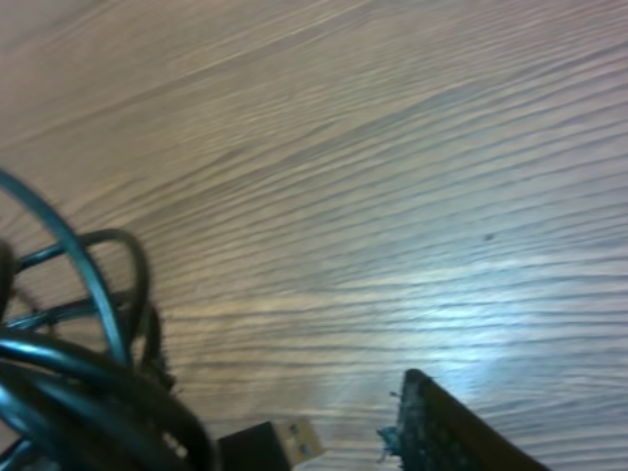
How far into the scene is the spot at pixel (585, 158), counting from the camera?
24.2 centimeters

As seen in the photo, which lies farther from the camera: the spot at pixel (538, 90) or the spot at pixel (165, 199)?
The spot at pixel (165, 199)

distance from the spot at pixel (457, 223) to the spot at pixel (585, 158)?
7.6 centimeters

Which of the spot at pixel (607, 386) and the spot at pixel (457, 223) is at the greater distance from the camera?
The spot at pixel (457, 223)

Tell which is farther away: the spot at pixel (232, 404) or the spot at pixel (356, 117).
The spot at pixel (356, 117)

How much distance lies between the spot at pixel (232, 404) and the spot at pixel (538, 90), point to point?
26.8 centimeters

Compute the norm of the vector from the spot at pixel (607, 386) to the spot at pixel (356, 117).
21.0 centimeters

